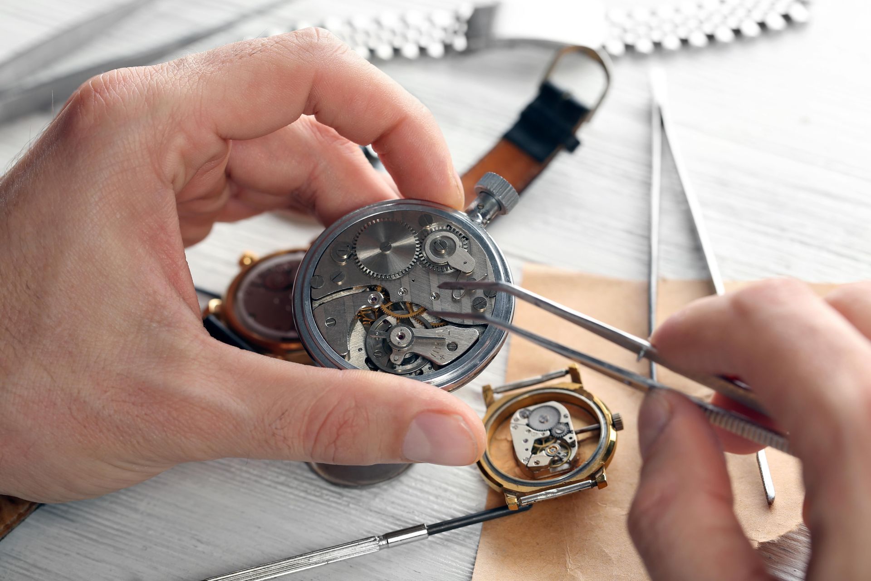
Input: Say how much deeper the spot at pixel column 445, row 33 sits than the gold watch case at column 563, row 481. Answer in a sentence.
Output: The spot at pixel column 445, row 33 sits 0.094 m further back.
Input: Say how much deeper the spot at pixel column 686, row 95 sits than the spot at pixel column 276, row 470. Answer in a sentence.
Output: The spot at pixel column 686, row 95 sits 0.065 m further back.
Input: Estimate how far from the lens the metal tweezers at column 696, row 212 is. Tell me briefly.
Output: Roughly 0.281 m from the viewpoint.
